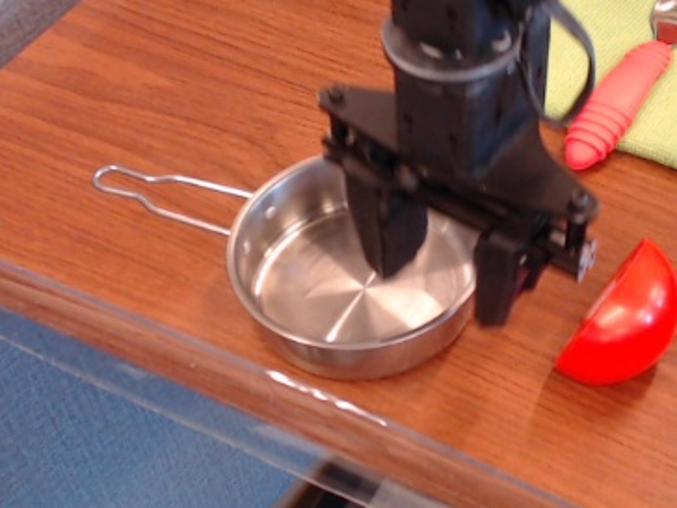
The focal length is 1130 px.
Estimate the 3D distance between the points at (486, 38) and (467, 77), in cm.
1.2
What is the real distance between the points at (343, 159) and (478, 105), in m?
0.079
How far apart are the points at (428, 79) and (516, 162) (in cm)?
5.1
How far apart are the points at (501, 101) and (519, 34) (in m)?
0.024
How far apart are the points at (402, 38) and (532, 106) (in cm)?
5.9
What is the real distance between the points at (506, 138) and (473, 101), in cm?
3.4
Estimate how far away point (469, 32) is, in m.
0.308
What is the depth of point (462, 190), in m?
0.370
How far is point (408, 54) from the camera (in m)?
0.319
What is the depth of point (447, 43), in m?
0.316
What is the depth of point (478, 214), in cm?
36.5
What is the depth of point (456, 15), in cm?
30.7
